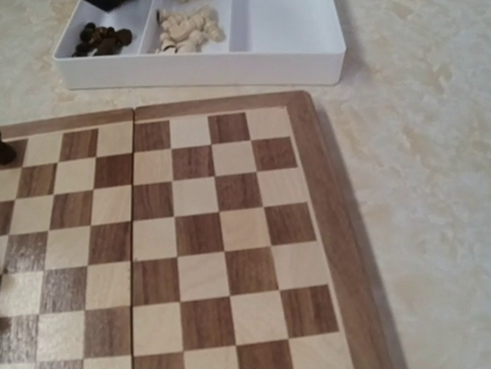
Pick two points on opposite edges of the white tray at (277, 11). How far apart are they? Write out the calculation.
True size ≈ 26.8 cm
Edge pixels: (66, 28), (339, 23)
Apparent size = sqrt((339 - 66)^2 + (28 - 23)^2) = 273 px
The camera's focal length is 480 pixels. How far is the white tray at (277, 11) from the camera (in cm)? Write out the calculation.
Depth = focal length * true size / apparent size = 480 * 26.8 / 273 = 47.1 cm
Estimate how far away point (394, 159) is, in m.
0.369
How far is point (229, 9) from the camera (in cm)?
50.5
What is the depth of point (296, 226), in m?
0.307
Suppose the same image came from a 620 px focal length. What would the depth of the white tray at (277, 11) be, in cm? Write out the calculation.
Depth = focal length * true size / apparent size = 620 * 26.8 / 273 = 60.9 cm
